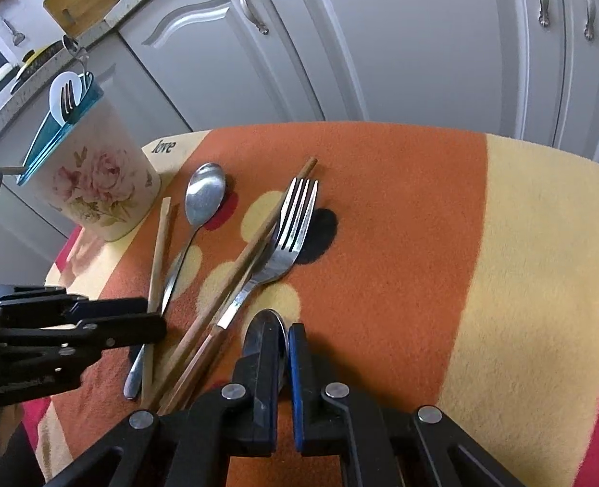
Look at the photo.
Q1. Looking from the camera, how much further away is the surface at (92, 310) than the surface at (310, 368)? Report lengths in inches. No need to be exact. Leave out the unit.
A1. 2

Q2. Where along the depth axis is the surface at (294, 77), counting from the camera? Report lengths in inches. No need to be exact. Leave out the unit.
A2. 20

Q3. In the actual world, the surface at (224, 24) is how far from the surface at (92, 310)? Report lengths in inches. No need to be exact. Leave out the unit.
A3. 21

